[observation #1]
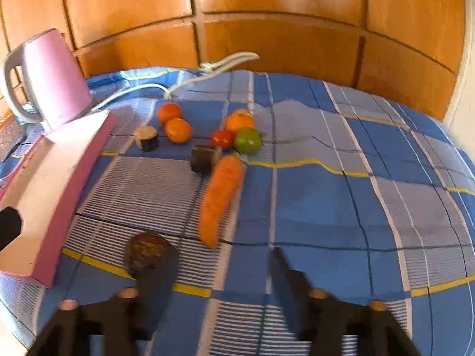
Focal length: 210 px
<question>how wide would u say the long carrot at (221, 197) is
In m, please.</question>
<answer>0.026 m</answer>
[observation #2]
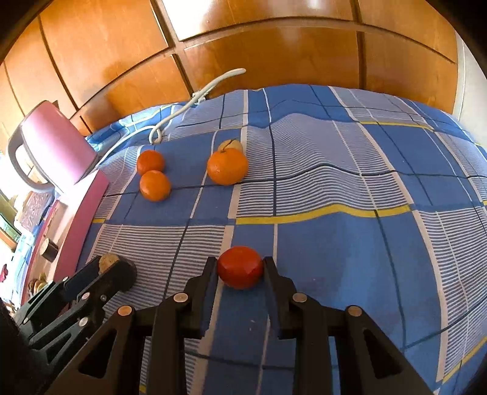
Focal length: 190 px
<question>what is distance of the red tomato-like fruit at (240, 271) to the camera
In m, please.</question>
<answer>0.106 m</answer>
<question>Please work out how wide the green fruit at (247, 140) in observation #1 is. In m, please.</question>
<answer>0.035 m</answer>
